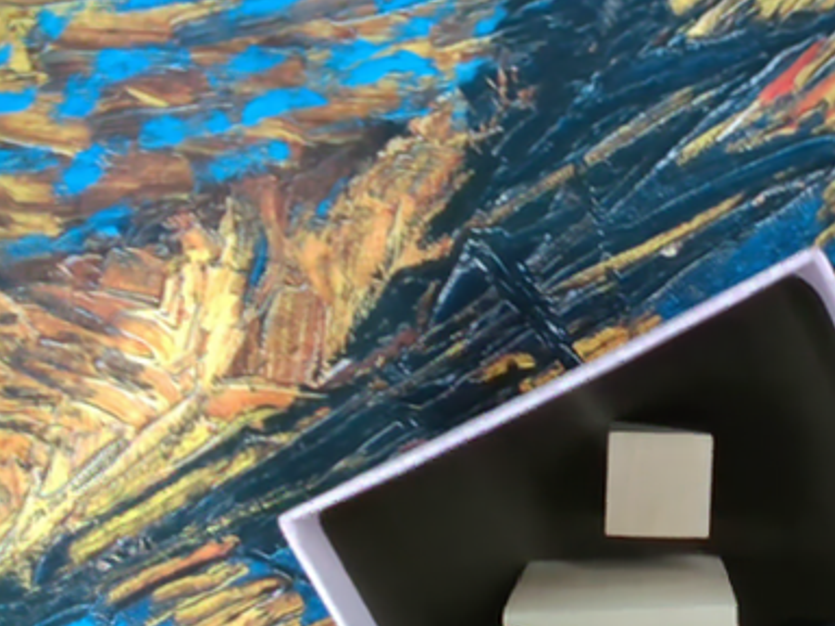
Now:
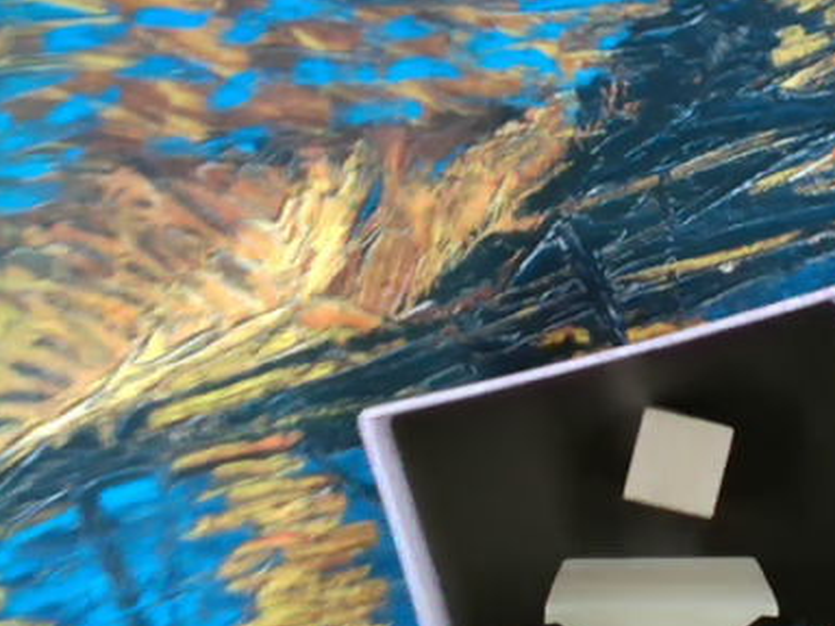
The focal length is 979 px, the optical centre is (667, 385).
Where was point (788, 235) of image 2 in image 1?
[729, 201]
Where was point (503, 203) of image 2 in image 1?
[403, 233]
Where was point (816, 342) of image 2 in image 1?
[786, 322]
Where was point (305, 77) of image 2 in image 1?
[155, 139]
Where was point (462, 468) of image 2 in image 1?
[421, 537]
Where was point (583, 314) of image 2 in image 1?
[521, 337]
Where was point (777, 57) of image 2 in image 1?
[676, 3]
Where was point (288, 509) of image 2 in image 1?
[242, 621]
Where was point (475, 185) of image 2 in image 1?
[367, 220]
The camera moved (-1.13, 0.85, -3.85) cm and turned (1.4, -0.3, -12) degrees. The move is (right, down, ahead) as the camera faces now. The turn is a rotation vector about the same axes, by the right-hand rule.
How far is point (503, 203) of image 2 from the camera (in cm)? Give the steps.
Match in image 1: (403, 233)
Lens distortion: small
Without the rotation = (403, 233) rotated by (-1.4, 0.3, 12) degrees = (444, 207)
Disparity in x = 444 - 503 = -59 px
Pixels from centre = 444 - 667 = -223 px
Depth = (focal length × move right - pixels from centre × move ahead) / disparity = (979 × (-1.13) - (-223) × (-3.85)) / (-59) = (-1106.27 - 858.55) / (-59) = -1964.82 / (-59) = 33.3 cm
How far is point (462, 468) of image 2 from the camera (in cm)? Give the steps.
Match in image 1: (421, 537)
Lens distortion: small
Without the rotation = (421, 537) rotated by (-1.4, 0.3, 12) degrees = (397, 507)
Disparity in x = 397 - 462 = -65 px
Pixels from centre = 397 - 667 = -270 px
Depth = (focal length × move right - pixels from centre × move ahead) / disparity = (979 × (-1.13) - (-270) × (-3.85)) / (-65) = (-1106.27 - 1039.5) / (-65) = -2145.77 / (-65) = 33.0 cm
